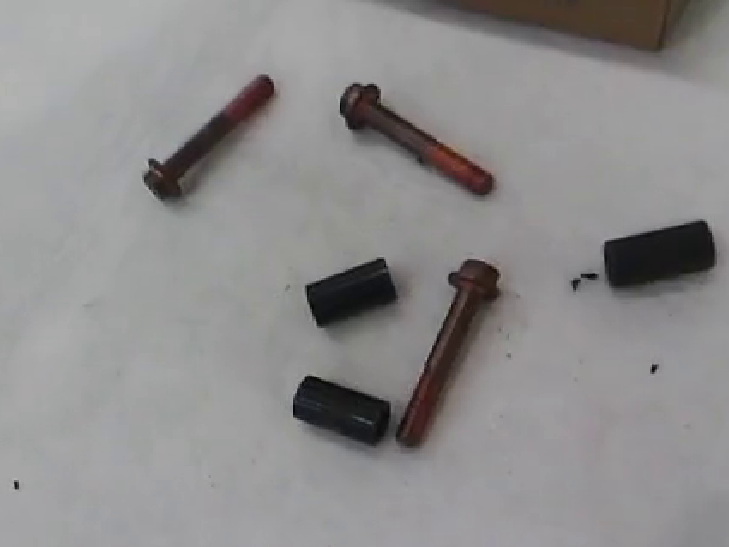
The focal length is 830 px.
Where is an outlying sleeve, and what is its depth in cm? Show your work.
Position in the image: (659, 252)
Edge pixels: (653, 230), (664, 280)
Size in the image = sqrt((664 - 653)^2 + (280 - 230)^2) = 51 px
Actual size ≈ 1.8 cm
Depth = focal length * actual size / size in the image = 830 * 1.8 / 51 = 29.3 cm
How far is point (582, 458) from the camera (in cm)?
29.5
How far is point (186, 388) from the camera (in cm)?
34.8
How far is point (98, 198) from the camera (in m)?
0.391
